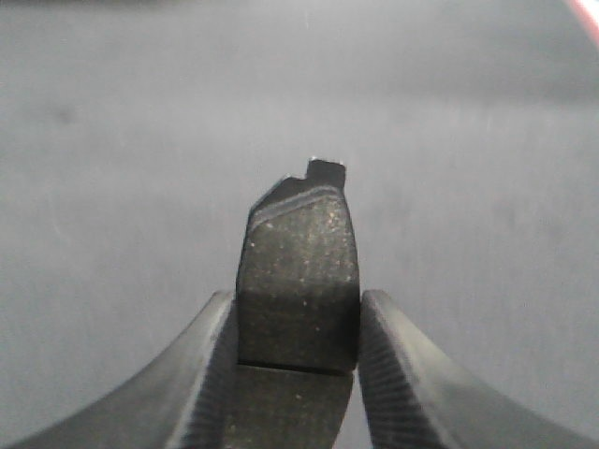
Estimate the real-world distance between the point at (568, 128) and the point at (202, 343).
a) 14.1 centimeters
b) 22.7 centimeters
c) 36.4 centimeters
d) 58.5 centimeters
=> d
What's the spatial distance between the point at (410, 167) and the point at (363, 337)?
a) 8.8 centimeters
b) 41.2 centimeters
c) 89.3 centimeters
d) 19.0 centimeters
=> b
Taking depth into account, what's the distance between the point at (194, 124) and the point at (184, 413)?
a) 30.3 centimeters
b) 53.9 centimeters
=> b
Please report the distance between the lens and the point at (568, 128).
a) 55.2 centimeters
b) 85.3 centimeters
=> a
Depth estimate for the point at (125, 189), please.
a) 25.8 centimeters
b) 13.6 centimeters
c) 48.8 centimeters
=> c
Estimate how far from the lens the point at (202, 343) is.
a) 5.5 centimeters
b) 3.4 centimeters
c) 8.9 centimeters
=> c
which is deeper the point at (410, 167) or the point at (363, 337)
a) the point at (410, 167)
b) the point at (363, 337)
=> a
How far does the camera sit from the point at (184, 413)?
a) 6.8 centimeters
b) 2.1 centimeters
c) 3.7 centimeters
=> a
